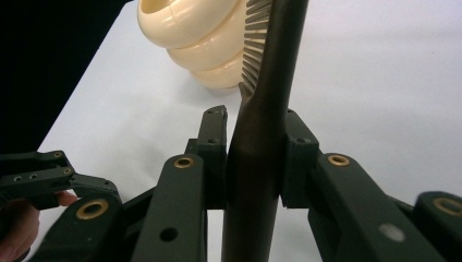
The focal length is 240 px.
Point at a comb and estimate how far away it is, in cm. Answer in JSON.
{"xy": [267, 109], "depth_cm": 7.8}
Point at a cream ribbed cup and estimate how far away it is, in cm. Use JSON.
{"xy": [196, 38], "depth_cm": 18.2}
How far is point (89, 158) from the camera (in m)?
0.339
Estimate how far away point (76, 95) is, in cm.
46.1
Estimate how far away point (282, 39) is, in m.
0.073
